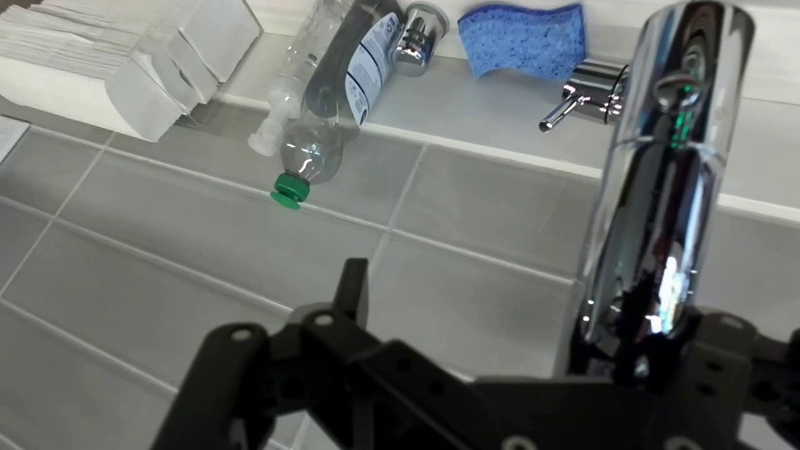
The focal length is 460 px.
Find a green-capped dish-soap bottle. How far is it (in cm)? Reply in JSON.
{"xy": [334, 88], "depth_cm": 41.1}
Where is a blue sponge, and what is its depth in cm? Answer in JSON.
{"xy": [522, 41], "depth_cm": 41.8}
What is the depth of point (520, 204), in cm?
42.0
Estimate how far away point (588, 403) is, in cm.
8.9
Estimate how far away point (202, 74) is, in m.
0.520
